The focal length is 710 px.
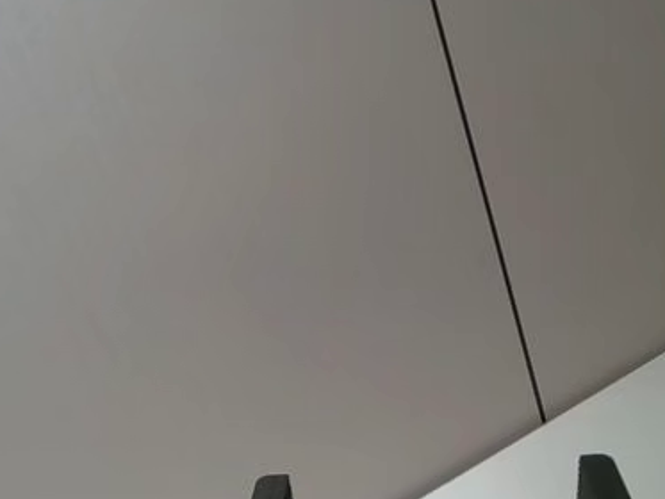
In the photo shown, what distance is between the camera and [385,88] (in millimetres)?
504

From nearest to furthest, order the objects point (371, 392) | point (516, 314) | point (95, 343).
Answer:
point (95, 343) < point (371, 392) < point (516, 314)

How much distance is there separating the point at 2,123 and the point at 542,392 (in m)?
0.454

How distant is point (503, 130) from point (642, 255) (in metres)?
0.190

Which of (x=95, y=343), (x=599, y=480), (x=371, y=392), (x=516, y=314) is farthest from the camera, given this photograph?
(x=516, y=314)

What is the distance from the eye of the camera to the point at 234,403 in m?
0.497

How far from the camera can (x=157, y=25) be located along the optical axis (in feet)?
1.460

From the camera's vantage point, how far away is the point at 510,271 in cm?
56.4

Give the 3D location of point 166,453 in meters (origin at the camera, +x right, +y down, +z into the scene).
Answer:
(-0.111, 0.138, 0.485)

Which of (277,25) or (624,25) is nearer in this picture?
(277,25)

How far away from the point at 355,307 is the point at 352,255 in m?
0.039

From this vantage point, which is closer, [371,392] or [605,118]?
[371,392]

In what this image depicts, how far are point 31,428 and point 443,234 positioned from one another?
1.015 feet

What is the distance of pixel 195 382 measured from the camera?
19.11 inches

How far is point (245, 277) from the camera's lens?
48.7cm

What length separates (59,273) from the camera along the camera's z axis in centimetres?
44.6

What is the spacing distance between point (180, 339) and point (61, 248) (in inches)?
3.72

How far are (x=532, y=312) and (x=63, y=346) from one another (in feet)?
1.170

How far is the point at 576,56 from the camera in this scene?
55.5 centimetres

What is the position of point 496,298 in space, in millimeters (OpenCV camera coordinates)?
(134, 40, 563)

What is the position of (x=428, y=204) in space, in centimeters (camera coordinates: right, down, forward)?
(7.3, -3.4, 52.9)

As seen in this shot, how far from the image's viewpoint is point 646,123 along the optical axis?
59.0cm
